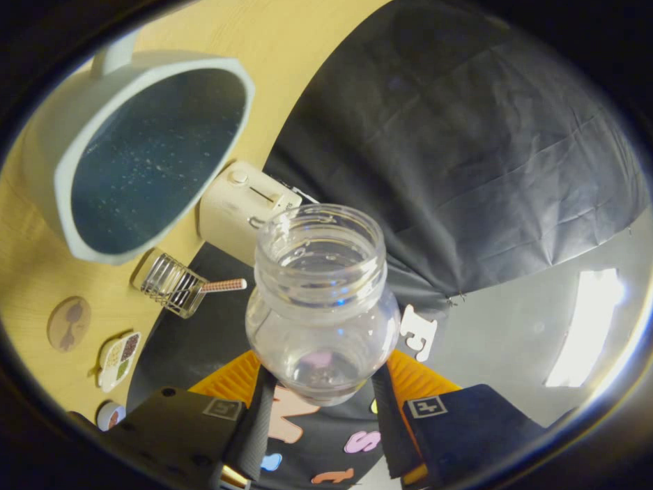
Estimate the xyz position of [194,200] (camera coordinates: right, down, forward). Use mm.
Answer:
(-52, -21, 78)

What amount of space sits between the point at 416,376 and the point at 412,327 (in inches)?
44.04

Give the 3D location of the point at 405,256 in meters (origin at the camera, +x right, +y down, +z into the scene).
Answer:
(0.411, 0.064, 1.146)

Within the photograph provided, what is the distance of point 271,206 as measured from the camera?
39.1 centimetres

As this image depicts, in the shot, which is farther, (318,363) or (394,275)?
(394,275)

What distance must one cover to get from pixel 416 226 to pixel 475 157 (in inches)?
18.24

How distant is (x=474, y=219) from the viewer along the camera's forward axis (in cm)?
88.0

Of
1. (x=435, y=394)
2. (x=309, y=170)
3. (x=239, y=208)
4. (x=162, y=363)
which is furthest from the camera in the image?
(x=309, y=170)

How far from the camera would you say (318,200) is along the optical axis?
1068mm

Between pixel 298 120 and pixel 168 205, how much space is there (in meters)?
0.92

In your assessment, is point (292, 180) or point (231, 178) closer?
point (231, 178)

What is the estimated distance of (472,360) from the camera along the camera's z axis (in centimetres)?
98.6

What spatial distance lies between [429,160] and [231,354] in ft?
3.54

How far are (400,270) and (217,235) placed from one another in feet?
3.19

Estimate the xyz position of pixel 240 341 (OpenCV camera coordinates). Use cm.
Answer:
(-29.3, 36.8, 66.8)

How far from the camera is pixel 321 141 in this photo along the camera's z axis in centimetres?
84.4

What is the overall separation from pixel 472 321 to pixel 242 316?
1.24m

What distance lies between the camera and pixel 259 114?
0.34m

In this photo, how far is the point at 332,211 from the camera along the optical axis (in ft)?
0.28

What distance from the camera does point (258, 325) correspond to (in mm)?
86

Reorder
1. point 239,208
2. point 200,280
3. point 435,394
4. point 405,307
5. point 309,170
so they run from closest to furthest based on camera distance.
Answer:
point 435,394
point 200,280
point 239,208
point 309,170
point 405,307

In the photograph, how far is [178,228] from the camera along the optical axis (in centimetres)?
34.8

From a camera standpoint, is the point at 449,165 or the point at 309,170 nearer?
the point at 449,165
